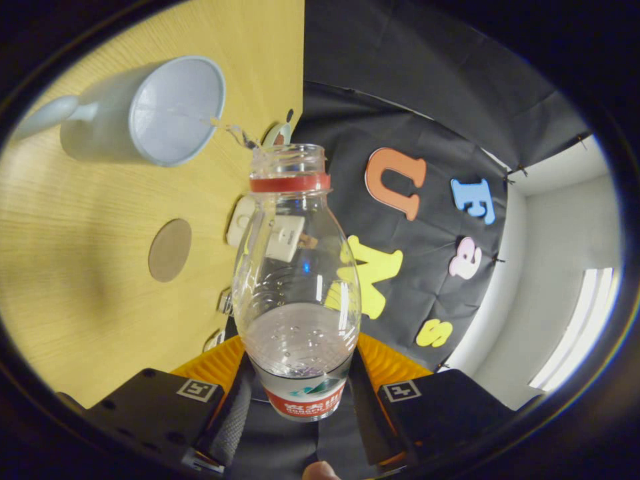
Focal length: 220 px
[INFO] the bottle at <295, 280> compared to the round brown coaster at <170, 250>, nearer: bottle
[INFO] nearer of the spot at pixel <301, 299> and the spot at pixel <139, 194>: spot at pixel <301, 299>
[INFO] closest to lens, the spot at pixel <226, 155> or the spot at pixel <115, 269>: spot at pixel <115, 269>
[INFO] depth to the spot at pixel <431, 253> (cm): 94.1
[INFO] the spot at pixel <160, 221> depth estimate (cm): 26.0
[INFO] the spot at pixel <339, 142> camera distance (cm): 81.9
